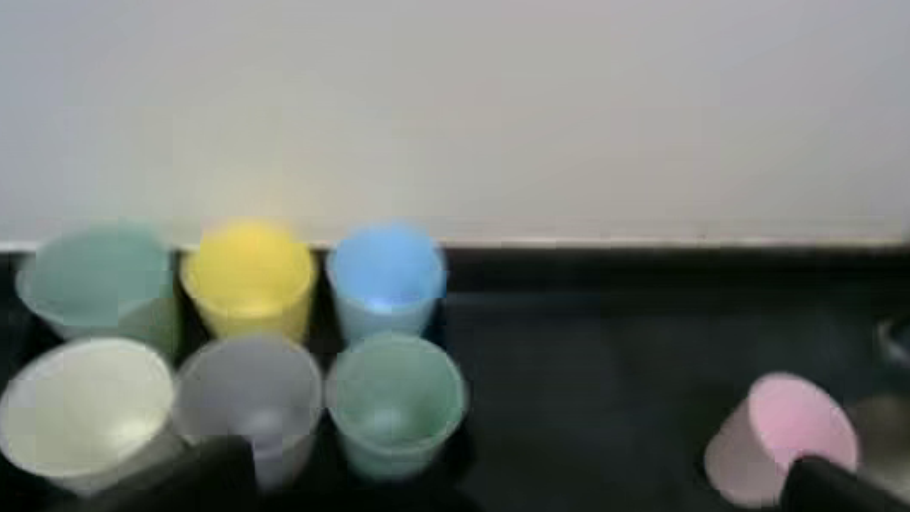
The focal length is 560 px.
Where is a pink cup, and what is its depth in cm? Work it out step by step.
Pixel: (787, 423)
Edge pixels: (705, 467), (841, 409)
Size in the image = sqrt((841 - 705)^2 + (467 - 409)^2) = 148 px
Real size: about 10.2 cm
Depth = focal length * real size / size in the image = 560 * 10.2 / 148 = 38.6 cm
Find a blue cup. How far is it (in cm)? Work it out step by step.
Pixel: (385, 264)
Edge pixels: (333, 288), (445, 274)
Size in the image = sqrt((445 - 333)^2 + (288 - 274)^2) = 113 px
Real size: about 7.8 cm
Depth = focal length * real size / size in the image = 560 * 7.8 / 113 = 38.7 cm
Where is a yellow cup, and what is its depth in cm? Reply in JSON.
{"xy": [248, 271], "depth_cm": 37.7}
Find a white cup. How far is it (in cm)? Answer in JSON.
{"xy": [81, 425], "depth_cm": 28.9}
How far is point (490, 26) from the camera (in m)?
0.318
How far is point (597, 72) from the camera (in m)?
0.351
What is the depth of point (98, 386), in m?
0.295
